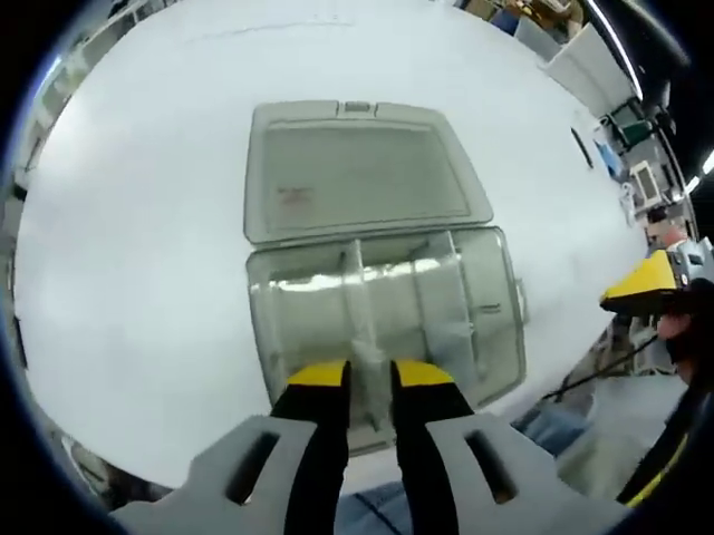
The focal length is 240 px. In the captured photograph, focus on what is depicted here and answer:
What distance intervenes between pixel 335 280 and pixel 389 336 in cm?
5.5

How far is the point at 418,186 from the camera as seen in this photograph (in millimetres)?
173

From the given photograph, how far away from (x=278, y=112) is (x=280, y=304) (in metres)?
0.144

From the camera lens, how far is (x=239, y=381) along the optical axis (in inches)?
5.04

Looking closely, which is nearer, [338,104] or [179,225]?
[179,225]

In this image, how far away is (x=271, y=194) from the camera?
5.31 inches

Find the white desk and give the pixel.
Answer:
[123,256]

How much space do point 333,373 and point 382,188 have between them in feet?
0.412

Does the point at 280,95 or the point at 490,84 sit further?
the point at 490,84

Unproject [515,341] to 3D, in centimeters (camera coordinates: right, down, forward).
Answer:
(10.4, 5.8, 13.6)

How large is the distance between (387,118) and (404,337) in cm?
17.7

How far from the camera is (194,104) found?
6.18 inches

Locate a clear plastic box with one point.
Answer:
[385,307]

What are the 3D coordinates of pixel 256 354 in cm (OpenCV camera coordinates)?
(-7.4, 6.3, 13.6)

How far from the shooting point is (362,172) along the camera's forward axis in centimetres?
16.4

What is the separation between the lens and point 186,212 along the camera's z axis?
14.1 cm

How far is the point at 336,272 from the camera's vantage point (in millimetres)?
160

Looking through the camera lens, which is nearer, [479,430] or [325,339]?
[479,430]

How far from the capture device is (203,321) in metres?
0.130
